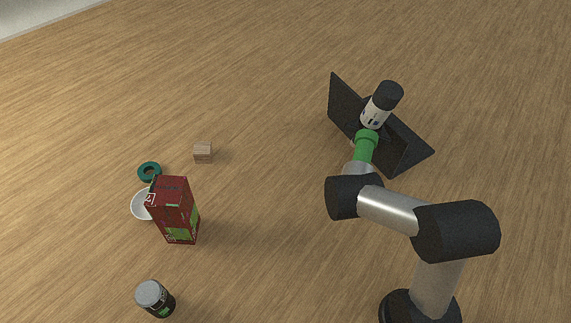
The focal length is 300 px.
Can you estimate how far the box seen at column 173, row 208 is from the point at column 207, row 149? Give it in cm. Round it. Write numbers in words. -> thirty-two centimetres
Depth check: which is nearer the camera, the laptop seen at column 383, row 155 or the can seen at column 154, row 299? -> the can
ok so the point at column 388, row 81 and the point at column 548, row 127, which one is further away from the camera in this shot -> the point at column 548, row 127
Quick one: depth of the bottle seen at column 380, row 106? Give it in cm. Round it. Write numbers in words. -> seventy-one centimetres
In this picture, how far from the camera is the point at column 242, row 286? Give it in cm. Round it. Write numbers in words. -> seventy-four centimetres
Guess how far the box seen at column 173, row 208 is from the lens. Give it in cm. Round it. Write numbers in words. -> sixty-three centimetres
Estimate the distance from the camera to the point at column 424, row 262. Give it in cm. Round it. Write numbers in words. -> fifty-five centimetres
